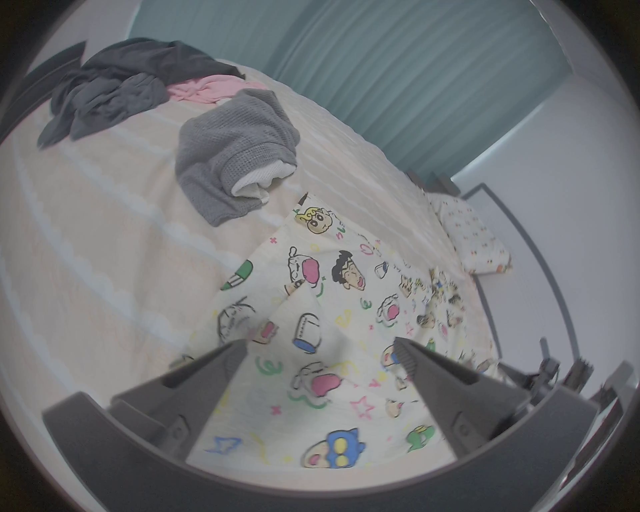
<question>Determine whether pixel (x=456, y=303) or pixel (x=465, y=230) is closer to the camera.</question>
<answer>Pixel (x=456, y=303)</answer>
<question>What's the length of the vector from pixel (x=338, y=327) to pixel (x=394, y=233)? Answer in inches.</question>
<answer>11.4 in</answer>
<question>Can you tell how far pixel (x=394, y=233) is from the camera? Answer in inches.</question>
<answer>14.9 in</answer>
<question>What's the camera's distance to pixel (x=256, y=397)? Answer in inches.</question>
<answer>3.7 in</answer>
<question>how far pixel (x=256, y=397) from pixel (x=456, y=303)
Answer in inches.</question>
<answer>19.3 in</answer>
